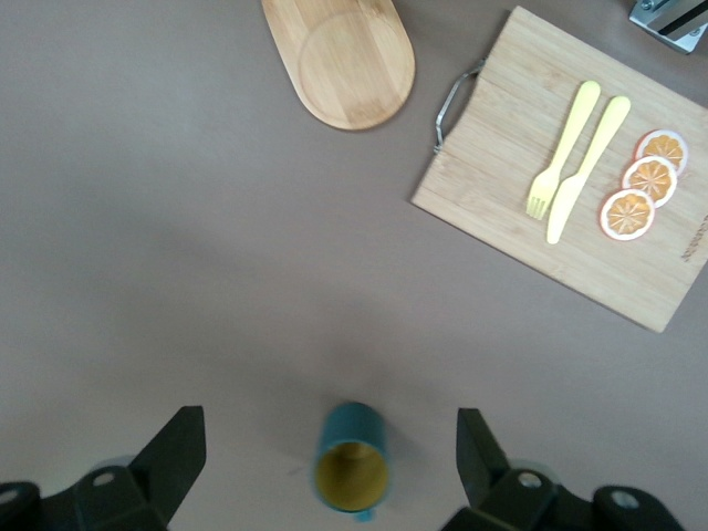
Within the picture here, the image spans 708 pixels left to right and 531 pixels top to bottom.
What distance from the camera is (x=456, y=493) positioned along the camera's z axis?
0.534 m

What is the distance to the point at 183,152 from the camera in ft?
1.629

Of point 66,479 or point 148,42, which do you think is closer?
point 148,42

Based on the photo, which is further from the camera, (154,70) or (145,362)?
(145,362)

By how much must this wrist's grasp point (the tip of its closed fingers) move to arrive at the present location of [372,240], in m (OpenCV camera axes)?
(0.028, -0.097, 0.340)

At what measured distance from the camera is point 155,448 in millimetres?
120

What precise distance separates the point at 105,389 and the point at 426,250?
1.406 feet

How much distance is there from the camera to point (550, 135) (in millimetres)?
473

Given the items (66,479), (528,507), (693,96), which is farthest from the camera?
(66,479)

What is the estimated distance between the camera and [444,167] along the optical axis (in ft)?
1.569

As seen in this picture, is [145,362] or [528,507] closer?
[528,507]

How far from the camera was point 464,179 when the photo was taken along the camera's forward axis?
479mm

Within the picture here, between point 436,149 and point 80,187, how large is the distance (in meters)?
0.418

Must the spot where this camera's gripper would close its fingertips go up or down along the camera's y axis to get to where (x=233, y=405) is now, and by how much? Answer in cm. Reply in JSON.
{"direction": "down", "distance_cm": 10.4}

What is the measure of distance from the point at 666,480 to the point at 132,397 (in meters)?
0.669

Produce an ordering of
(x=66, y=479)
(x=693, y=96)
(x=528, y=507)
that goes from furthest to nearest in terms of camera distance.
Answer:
(x=66, y=479) → (x=693, y=96) → (x=528, y=507)

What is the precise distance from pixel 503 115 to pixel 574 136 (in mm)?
80

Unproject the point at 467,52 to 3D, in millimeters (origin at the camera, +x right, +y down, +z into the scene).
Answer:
(124, -246, 481)

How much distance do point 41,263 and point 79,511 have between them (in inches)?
20.80

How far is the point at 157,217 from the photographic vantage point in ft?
1.655

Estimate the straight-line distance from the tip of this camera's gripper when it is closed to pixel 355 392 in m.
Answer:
0.369

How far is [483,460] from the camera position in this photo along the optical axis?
116 mm

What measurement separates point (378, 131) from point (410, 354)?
0.871 feet

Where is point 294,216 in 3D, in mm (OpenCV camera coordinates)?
(-73, -63, 502)

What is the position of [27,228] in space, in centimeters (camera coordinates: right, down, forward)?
(-39.5, -5.0, 50.8)

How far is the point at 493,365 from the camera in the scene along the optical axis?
51.7cm

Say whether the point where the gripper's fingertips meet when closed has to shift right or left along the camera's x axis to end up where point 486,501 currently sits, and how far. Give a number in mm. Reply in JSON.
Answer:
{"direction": "right", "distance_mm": 39}
